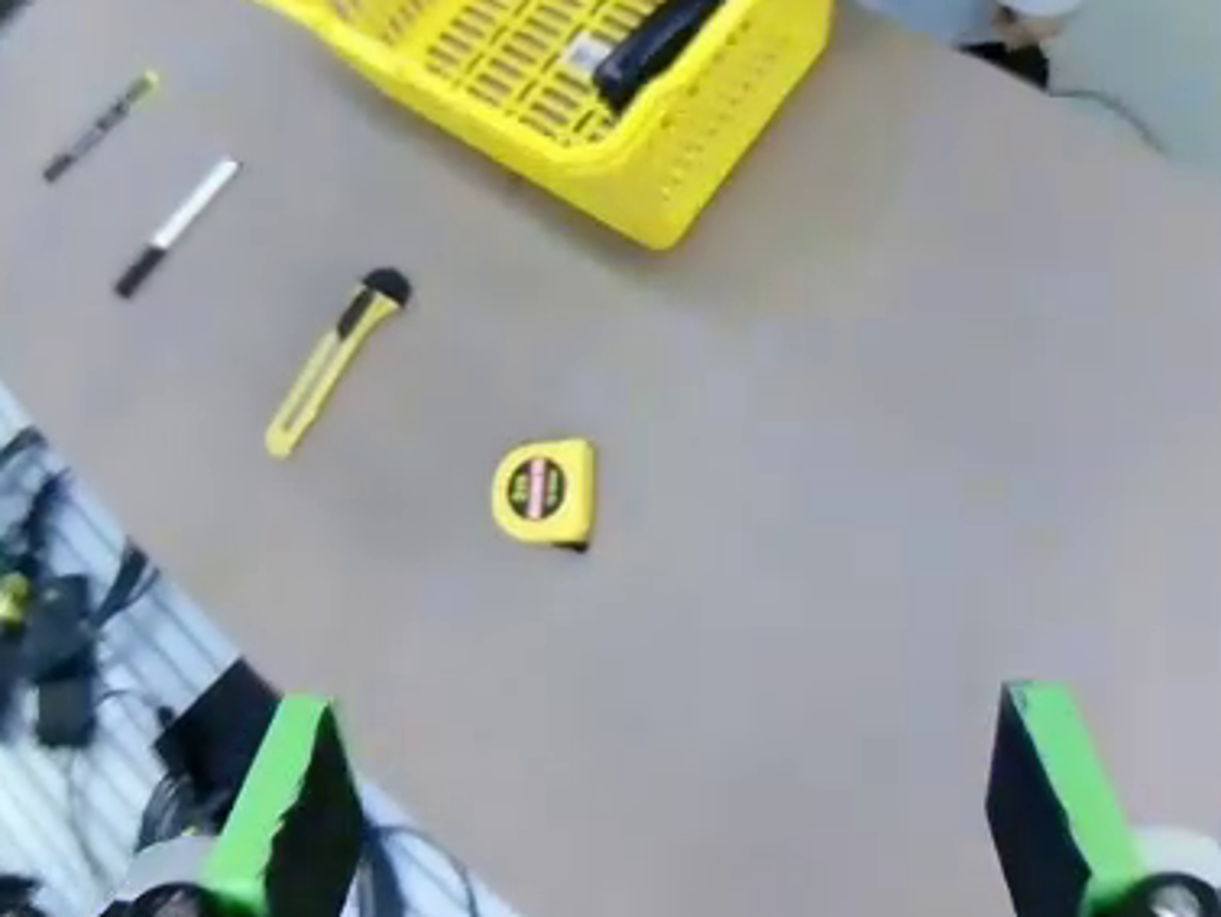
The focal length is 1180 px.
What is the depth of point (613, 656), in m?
0.660
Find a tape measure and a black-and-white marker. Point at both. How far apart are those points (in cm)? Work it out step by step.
Tape measure: at (545, 477), depth ≈ 68.6 cm
Black-and-white marker: at (186, 218), depth ≈ 83.6 cm
Difference in the image plane ≈ 34.6 cm
Depth difference = 83.6 - 68.6 = 15.0 cm
Total distance = sqrt(difference in the image plane^2 + depth difference^2) = sqrt(34.6^2 + 15.0^2) = 37.7 cm
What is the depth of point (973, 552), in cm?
64.0
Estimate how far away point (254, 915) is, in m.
0.095
